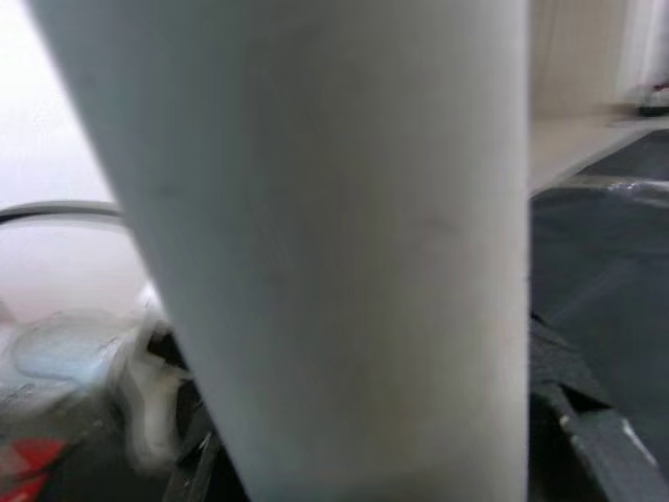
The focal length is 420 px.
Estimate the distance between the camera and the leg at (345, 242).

0.046 m.

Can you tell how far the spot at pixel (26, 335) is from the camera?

0.247 m.

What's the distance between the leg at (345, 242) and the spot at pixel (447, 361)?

0.022 m.

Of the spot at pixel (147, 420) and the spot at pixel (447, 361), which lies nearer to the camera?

The spot at pixel (447, 361).

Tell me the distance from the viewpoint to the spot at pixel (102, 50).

0.039 m.

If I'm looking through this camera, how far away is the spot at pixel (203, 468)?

0.062 m.

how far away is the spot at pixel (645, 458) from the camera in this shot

0.058 m.

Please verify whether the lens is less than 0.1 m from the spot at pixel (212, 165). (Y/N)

Y.

